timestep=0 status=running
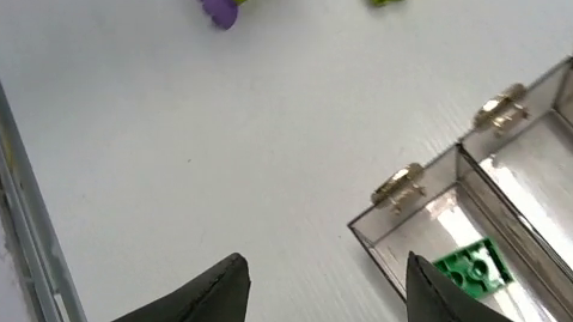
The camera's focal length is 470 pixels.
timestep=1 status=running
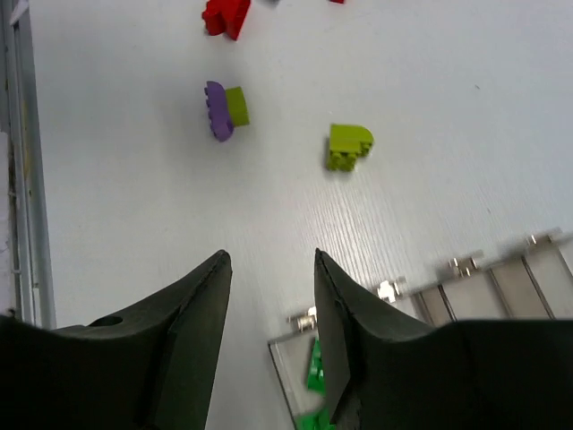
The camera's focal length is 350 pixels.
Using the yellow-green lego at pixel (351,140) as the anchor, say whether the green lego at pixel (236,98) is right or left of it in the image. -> left
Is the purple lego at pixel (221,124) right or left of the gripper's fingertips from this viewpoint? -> left
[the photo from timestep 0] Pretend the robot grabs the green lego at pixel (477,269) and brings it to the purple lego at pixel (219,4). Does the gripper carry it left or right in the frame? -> left
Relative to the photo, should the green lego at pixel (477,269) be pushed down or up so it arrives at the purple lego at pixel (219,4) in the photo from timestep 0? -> up
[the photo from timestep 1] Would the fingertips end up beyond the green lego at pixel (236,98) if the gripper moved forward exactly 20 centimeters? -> no
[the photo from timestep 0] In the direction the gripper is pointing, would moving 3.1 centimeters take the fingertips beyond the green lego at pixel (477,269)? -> no
